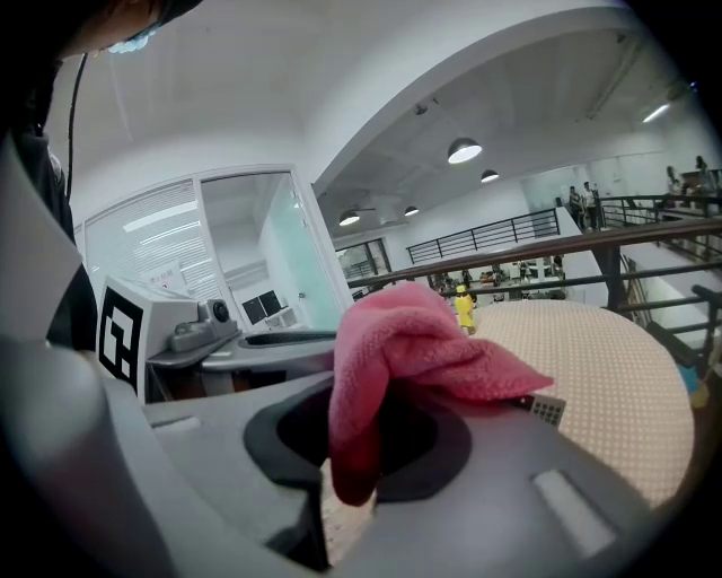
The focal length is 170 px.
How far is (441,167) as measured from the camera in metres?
5.182

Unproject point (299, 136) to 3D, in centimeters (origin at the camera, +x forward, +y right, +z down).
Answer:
(172.2, -81.7, -199.4)

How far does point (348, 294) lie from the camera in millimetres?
2023

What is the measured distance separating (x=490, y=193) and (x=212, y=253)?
819.2 centimetres

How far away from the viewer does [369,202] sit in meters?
5.024

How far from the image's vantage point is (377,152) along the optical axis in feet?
12.769

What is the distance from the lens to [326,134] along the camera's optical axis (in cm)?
144.9

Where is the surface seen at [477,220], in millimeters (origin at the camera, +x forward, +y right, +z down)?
(5939, 4758, -2754)

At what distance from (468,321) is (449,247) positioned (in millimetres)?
7563

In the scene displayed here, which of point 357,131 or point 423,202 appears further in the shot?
point 423,202

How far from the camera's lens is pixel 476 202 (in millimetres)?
5697

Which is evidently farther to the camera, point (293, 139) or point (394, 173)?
point (394, 173)

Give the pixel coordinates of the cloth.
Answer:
(389, 361)

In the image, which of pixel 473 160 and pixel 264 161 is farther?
pixel 473 160

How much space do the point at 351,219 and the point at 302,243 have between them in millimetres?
2717

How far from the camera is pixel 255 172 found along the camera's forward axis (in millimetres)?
1428

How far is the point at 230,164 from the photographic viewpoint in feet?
4.133

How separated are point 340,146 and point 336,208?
391.6cm
